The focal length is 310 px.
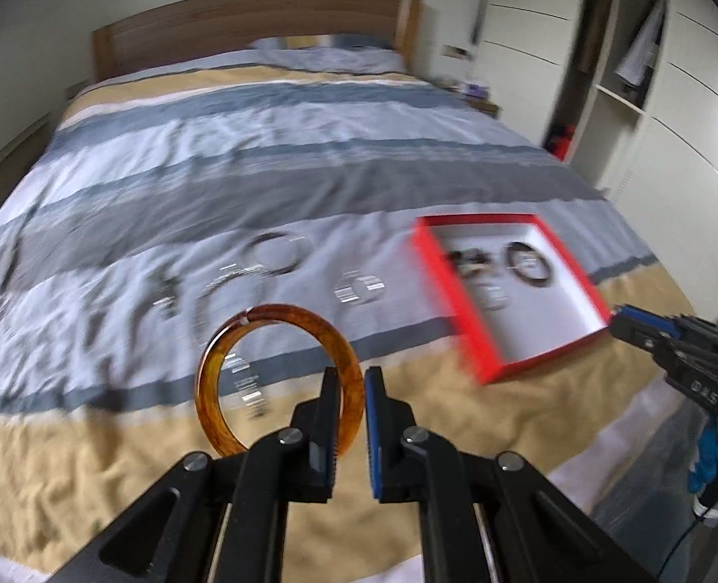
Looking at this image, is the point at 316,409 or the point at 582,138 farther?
the point at 582,138

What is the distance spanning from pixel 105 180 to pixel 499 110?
2026 millimetres

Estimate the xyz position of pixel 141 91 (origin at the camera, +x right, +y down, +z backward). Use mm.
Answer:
(-888, -828, -829)

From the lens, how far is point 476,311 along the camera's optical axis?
0.321 meters

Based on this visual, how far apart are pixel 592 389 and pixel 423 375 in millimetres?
207

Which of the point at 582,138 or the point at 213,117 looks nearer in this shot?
the point at 213,117

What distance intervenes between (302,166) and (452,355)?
1.279 ft

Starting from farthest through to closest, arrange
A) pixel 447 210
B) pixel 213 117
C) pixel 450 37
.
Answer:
pixel 450 37 → pixel 213 117 → pixel 447 210

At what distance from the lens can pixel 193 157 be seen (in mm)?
490

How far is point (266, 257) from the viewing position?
0.338 metres

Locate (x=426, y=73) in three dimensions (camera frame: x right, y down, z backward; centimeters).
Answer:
(44.7, -142.8, -163.0)

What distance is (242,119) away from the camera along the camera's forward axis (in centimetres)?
65.6

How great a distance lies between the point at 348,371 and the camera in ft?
0.393

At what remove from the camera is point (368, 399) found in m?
0.097

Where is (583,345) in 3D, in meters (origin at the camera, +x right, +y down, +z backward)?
(0.266, 0.062, -0.292)

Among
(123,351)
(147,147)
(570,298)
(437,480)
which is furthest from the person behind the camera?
(147,147)

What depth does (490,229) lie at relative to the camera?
0.401 metres

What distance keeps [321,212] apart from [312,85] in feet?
2.836

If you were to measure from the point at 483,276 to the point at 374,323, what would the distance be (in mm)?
158

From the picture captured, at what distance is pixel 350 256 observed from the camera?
35.5 cm

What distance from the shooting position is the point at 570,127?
50.71 inches

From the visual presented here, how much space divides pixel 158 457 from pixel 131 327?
13.8 cm

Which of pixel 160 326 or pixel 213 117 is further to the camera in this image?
pixel 213 117
